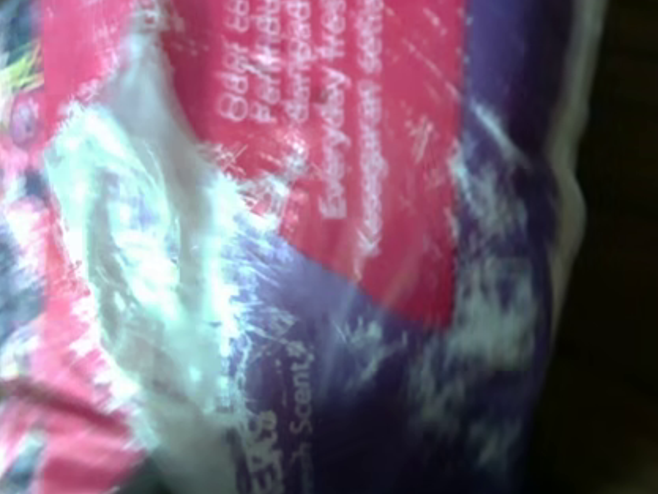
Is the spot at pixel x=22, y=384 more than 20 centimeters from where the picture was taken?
no
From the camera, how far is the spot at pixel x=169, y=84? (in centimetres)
Close to 7 centimeters.
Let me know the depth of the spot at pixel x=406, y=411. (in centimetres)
Looks like 6 centimeters.
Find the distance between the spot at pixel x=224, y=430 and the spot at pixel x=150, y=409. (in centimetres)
I'd say 1 centimeter.
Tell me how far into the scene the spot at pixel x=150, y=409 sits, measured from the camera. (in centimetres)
Close to 7 centimeters.
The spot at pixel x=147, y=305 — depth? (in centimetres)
Maybe 7 centimeters.
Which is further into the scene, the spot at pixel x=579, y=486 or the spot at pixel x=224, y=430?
The spot at pixel x=579, y=486 is further.
